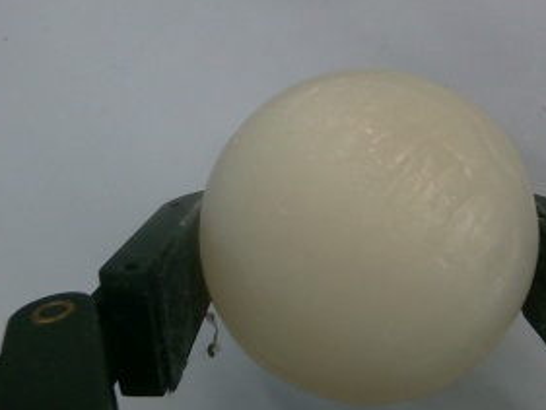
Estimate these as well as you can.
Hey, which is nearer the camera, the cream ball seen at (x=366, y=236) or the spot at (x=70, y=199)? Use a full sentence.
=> Of the cream ball seen at (x=366, y=236) and the spot at (x=70, y=199), the one in front from the camera's view is the cream ball seen at (x=366, y=236).
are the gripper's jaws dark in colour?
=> yes, the jaws are a dark, greenish black.
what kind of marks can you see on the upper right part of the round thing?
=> shiny, streaky scuffs
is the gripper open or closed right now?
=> it's open, with its jaws spread on either side of an object.
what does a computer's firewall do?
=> blocks unwanted network traffic
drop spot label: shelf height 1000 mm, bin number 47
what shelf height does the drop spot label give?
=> 1000 mm
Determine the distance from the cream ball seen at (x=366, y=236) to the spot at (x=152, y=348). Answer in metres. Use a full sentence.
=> From the cream ball seen at (x=366, y=236) to the spot at (x=152, y=348) it is 0.039 metres.
